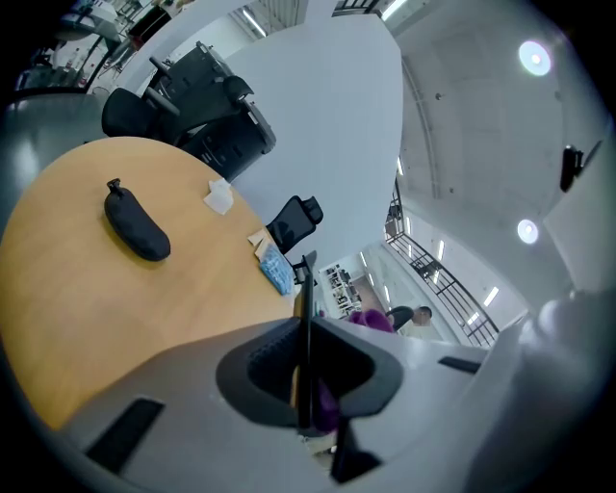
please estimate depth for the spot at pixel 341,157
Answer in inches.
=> 73.9in
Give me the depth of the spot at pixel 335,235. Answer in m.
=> 2.655m
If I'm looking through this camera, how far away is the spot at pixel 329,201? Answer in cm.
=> 226.0cm
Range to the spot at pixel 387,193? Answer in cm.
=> 230.4cm
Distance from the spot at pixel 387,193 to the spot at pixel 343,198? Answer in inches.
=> 33.8in
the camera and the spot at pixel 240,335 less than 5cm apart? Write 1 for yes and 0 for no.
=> 0
